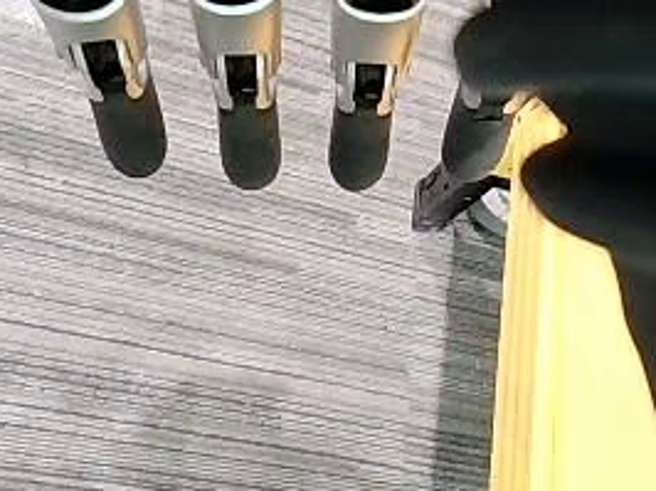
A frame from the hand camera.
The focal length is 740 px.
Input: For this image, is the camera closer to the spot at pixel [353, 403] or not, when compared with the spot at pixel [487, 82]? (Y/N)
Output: N.
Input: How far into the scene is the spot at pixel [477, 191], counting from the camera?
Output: Close to 0.642m.
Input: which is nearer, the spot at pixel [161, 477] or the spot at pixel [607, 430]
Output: The spot at pixel [607, 430] is nearer the lens.
